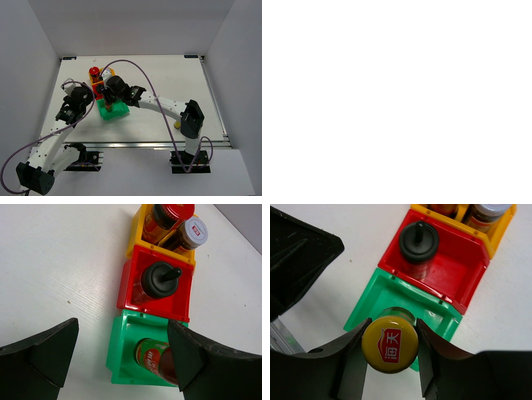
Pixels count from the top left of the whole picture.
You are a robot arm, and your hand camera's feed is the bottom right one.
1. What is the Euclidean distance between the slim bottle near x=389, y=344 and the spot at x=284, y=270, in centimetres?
8.4 centimetres
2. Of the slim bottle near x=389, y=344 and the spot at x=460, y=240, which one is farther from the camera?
the spot at x=460, y=240
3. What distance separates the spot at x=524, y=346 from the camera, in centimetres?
32.3 centimetres
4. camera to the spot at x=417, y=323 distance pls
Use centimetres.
13.0 centimetres
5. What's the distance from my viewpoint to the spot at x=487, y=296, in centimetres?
33.5 centimetres
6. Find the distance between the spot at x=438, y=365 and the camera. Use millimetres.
60 millimetres
